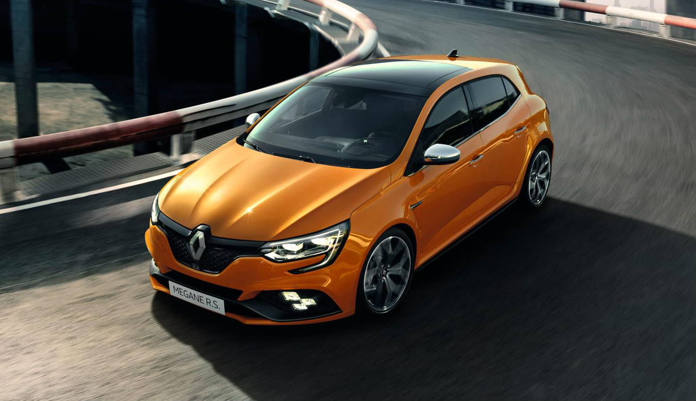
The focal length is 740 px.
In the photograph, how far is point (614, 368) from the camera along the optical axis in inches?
185

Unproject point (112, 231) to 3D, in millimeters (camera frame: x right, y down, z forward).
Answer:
(-2157, 283, 6801)

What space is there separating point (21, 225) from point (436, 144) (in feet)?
12.8

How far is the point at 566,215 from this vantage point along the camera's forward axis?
7.48m

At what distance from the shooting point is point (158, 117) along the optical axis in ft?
27.8

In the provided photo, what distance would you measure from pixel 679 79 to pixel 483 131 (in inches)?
393

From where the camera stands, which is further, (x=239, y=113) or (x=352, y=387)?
(x=239, y=113)

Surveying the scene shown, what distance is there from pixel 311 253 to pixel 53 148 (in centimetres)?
409

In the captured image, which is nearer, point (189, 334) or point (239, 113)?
point (189, 334)

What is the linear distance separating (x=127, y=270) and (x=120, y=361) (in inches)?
56.9

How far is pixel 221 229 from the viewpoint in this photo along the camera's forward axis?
4.93 metres

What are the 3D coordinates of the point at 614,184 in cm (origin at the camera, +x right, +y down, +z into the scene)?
(302, -18, 842)

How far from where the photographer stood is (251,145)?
6.14m

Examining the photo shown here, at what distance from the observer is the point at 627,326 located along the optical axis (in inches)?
206

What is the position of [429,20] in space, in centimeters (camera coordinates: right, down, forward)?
(238, -527, 2173)

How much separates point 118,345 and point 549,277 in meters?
3.37

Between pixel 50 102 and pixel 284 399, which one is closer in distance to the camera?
pixel 284 399

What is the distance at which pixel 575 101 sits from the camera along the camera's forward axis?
1255cm

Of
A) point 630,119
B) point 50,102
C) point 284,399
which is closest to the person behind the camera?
point 284,399

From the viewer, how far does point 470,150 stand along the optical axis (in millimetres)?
6211

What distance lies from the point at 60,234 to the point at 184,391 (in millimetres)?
2898

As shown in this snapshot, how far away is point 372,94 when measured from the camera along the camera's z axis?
20.5ft

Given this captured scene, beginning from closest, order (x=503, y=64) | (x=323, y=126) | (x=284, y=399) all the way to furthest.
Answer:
(x=284, y=399) < (x=323, y=126) < (x=503, y=64)
